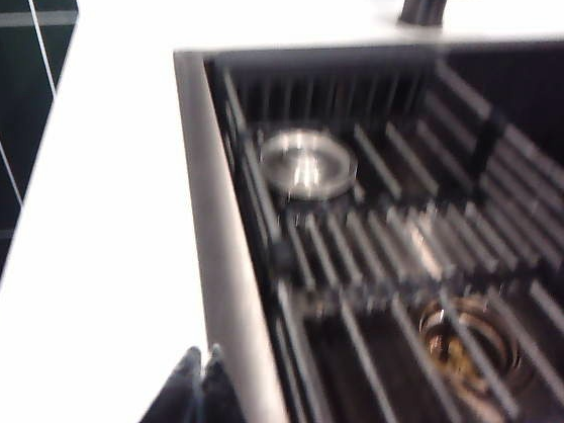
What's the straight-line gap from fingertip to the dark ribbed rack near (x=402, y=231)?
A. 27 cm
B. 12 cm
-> A. 27 cm
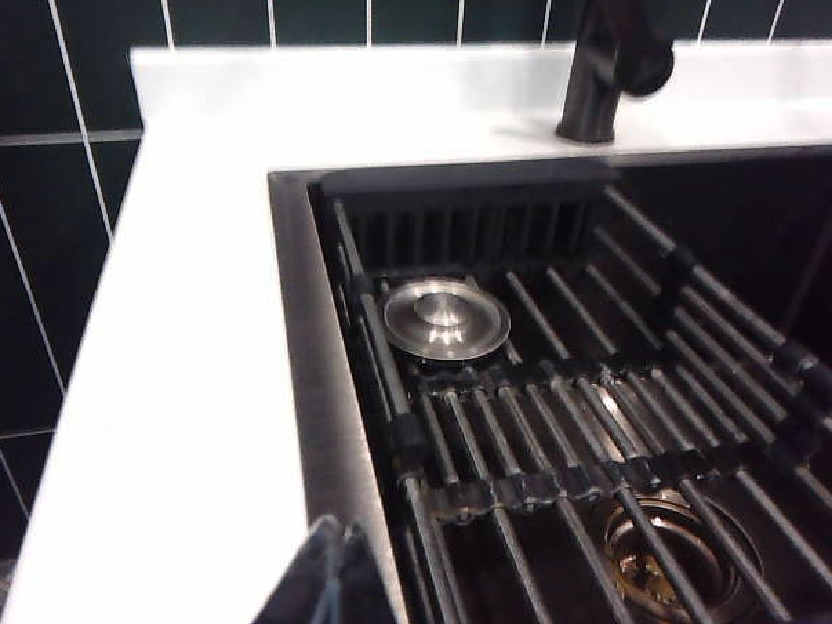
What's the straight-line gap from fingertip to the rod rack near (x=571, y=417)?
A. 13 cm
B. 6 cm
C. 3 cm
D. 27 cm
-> D. 27 cm
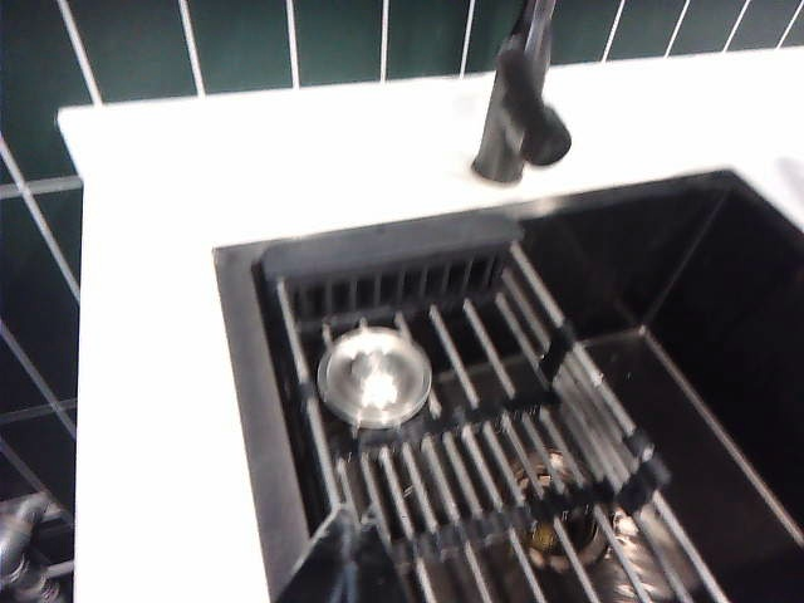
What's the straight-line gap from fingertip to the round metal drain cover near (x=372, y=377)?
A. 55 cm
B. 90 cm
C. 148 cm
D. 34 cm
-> D. 34 cm
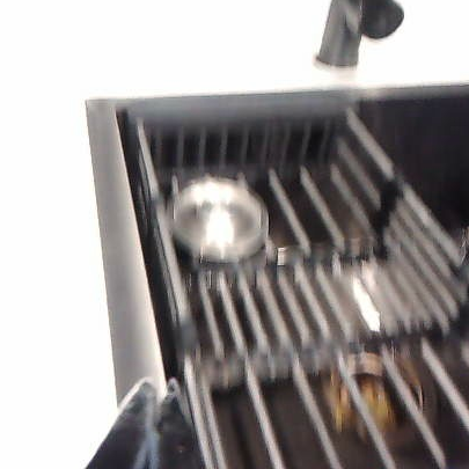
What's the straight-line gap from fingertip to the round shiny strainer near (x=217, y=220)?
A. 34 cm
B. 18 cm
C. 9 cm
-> A. 34 cm
